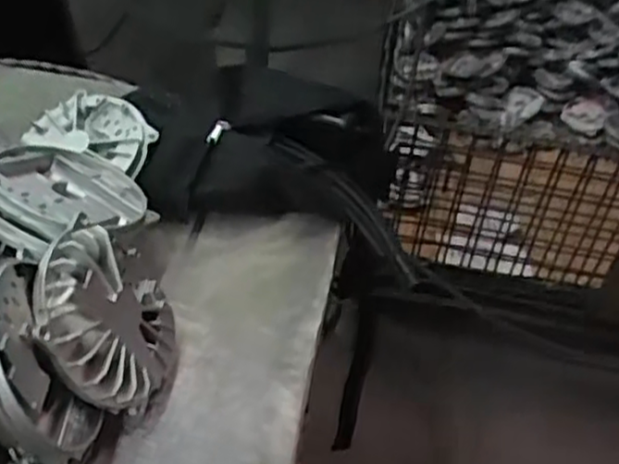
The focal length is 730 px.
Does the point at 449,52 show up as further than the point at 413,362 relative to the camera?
Yes

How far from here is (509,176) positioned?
4.570 feet

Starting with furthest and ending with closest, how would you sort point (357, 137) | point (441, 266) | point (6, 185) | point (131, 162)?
point (441, 266)
point (357, 137)
point (131, 162)
point (6, 185)

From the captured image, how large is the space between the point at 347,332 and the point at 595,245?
527 millimetres

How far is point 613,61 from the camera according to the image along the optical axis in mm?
2169

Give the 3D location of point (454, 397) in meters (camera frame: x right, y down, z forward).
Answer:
(0.317, 0.362, 1.606)

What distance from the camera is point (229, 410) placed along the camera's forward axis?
0.459 metres

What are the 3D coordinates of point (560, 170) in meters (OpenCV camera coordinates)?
(0.458, -0.113, 1.349)

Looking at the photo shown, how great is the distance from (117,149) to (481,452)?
1279 millimetres

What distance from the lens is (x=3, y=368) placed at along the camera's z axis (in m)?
0.347

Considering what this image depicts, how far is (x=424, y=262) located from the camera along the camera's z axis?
5.310 ft

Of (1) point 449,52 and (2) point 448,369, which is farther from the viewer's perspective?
(1) point 449,52

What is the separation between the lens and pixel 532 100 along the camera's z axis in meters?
2.143

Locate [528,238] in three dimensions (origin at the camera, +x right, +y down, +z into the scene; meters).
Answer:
(0.442, 0.014, 1.485)

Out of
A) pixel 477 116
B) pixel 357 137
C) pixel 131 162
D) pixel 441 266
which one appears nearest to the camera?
pixel 131 162

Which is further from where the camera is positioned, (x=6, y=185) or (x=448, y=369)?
(x=448, y=369)

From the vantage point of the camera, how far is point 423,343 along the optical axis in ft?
5.329

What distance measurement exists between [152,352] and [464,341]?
1.245 meters

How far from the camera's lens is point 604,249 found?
1.447 metres

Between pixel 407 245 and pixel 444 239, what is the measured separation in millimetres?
78

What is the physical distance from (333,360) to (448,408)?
0.272 metres

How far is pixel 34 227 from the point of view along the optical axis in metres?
0.450

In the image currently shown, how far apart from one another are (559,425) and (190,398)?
1.302 m
